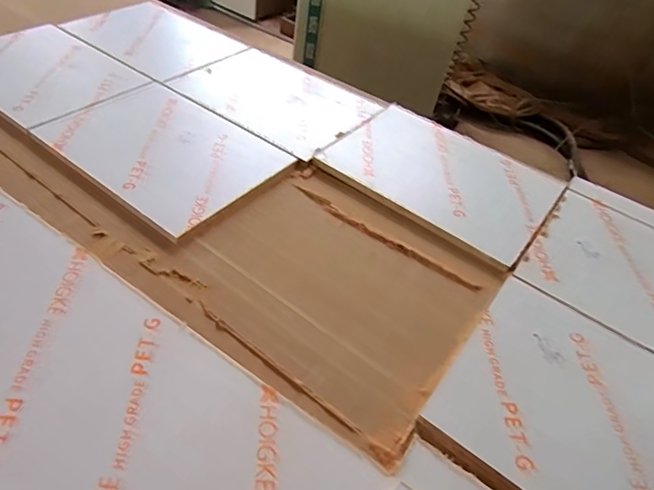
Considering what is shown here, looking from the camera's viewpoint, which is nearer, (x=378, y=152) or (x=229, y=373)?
(x=229, y=373)

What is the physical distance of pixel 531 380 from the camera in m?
0.713

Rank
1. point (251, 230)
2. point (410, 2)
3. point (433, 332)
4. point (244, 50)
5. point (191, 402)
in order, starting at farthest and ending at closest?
point (410, 2) → point (244, 50) → point (251, 230) → point (433, 332) → point (191, 402)

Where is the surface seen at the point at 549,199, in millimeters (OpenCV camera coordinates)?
(459, -94, 1034)

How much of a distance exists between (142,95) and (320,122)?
0.435 metres

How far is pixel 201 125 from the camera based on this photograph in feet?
3.479

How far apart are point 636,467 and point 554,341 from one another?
7.46 inches

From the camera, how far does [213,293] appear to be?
30.16 inches

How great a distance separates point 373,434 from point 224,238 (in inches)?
16.46

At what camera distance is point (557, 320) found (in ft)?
2.657

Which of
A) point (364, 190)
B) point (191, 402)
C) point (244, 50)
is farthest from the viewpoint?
point (244, 50)

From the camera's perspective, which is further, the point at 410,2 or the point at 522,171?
the point at 410,2

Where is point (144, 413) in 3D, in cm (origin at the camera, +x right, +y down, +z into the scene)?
(-23.3, 21.6, 58.9)

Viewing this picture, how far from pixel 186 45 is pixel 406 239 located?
0.901 metres

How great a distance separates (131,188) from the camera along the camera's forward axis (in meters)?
0.897

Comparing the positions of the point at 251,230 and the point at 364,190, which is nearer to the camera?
the point at 251,230

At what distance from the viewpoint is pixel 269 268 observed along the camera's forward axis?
32.65 inches

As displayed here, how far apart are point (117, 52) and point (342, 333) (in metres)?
1.081

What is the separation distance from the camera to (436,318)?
2.578ft

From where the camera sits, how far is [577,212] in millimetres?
1018

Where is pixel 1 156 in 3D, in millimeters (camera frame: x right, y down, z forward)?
(-687, -188, 946)

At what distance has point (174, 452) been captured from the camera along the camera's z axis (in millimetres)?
560

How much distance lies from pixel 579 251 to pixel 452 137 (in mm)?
394
